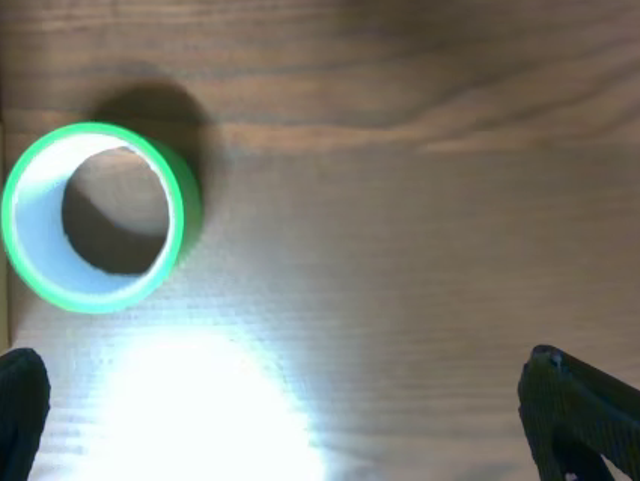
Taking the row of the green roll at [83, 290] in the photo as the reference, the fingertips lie below it.
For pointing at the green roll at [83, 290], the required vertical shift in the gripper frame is down.
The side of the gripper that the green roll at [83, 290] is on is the left.
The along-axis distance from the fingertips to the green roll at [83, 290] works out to 0.133 m.
